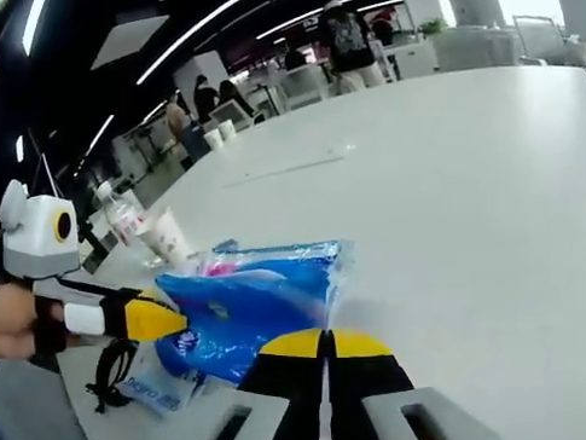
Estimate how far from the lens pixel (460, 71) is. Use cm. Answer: 64.3 centimeters from the camera.
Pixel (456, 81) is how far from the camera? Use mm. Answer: Looks like 560 millimeters.
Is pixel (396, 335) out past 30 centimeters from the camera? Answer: no
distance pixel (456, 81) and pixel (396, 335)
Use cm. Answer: 75.6 centimeters
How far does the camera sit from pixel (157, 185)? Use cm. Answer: The depth is 463.4 centimeters.
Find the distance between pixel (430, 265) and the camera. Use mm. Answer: Its depth is about 185 millimeters.
